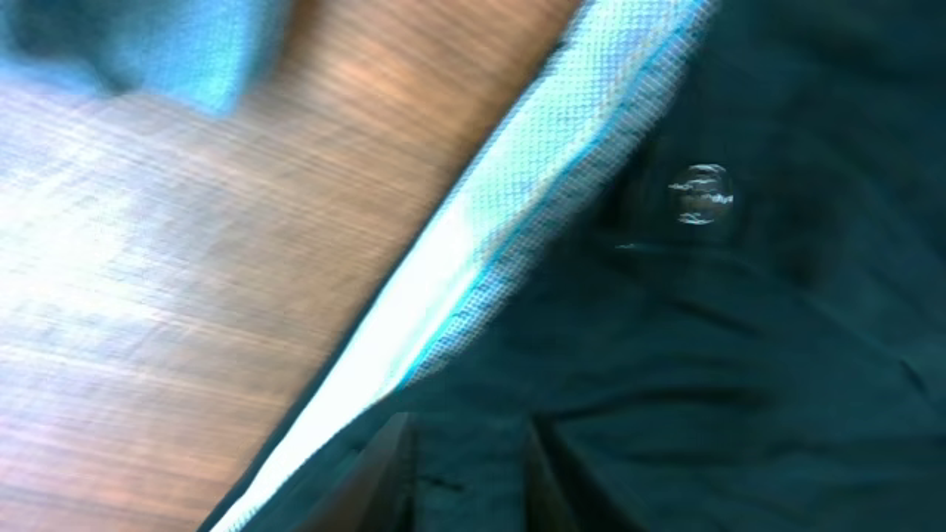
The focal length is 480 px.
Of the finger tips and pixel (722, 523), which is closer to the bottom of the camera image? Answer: Pixel (722, 523).
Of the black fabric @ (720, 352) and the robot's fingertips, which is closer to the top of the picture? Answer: The black fabric @ (720, 352).
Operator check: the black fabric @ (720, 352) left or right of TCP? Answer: Right.
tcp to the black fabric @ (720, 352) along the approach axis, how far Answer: 5.9 centimetres.
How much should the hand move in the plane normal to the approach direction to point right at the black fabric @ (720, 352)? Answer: 8.3 centimetres right; 2.3 centimetres down.
